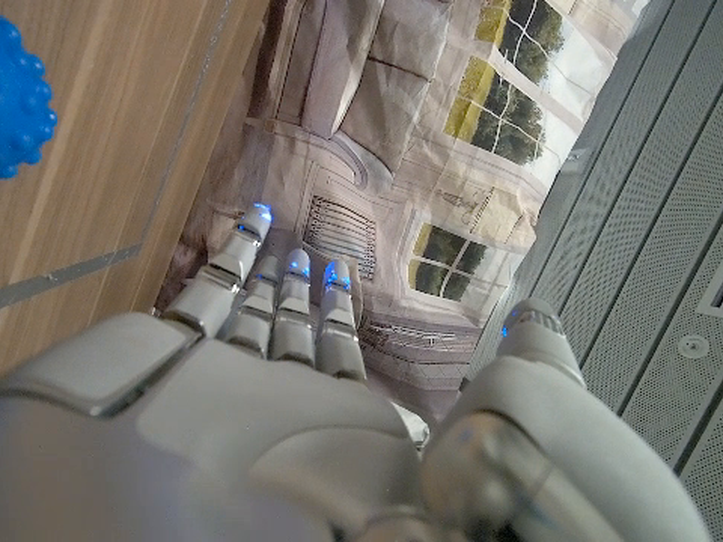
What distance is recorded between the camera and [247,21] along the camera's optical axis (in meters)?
0.579

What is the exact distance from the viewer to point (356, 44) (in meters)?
0.739

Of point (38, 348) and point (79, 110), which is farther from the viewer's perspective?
point (38, 348)

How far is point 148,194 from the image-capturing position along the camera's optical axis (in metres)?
0.424

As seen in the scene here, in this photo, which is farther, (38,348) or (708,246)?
(708,246)

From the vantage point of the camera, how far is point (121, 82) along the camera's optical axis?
0.267m

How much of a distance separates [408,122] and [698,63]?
1.597 meters

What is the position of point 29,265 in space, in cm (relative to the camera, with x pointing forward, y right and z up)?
(23.5, -25.6, 0.4)

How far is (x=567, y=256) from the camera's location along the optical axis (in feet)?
5.631

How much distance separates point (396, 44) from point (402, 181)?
0.259 m

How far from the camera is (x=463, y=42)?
753 mm

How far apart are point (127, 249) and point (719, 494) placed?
4.997ft

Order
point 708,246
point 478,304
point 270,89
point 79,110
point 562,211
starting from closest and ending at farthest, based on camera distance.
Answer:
1. point 79,110
2. point 270,89
3. point 478,304
4. point 708,246
5. point 562,211

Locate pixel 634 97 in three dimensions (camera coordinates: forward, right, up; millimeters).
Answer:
(1772, 1285, 761)

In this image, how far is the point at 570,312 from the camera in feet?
5.209

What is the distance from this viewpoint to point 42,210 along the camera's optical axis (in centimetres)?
22.7

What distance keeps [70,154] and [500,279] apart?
36.03 inches

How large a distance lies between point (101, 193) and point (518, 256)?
907 mm

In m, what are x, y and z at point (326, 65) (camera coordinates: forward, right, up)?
(0.711, -0.078, 0.395)

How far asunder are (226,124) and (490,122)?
0.573 m

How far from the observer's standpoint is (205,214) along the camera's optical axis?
0.702 m

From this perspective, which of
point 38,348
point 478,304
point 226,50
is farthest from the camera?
point 478,304

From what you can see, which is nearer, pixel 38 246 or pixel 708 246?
pixel 38 246
